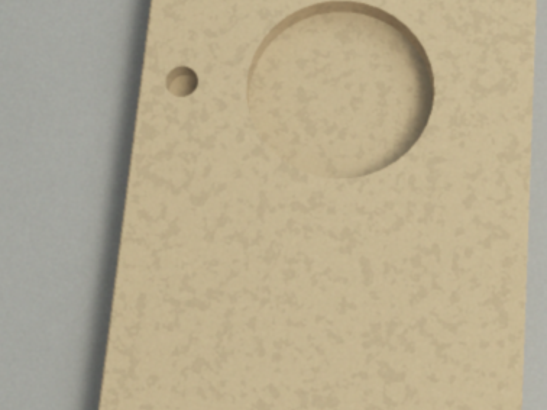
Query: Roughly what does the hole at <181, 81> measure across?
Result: 0.3 inches
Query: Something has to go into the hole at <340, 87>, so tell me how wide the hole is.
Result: 1.9 inches
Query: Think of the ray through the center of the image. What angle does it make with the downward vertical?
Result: 14 degrees
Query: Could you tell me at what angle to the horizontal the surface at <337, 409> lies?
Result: 0 degrees
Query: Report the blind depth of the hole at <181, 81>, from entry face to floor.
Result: 0.3 inches
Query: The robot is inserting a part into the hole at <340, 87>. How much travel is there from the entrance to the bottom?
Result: 0.3 inches
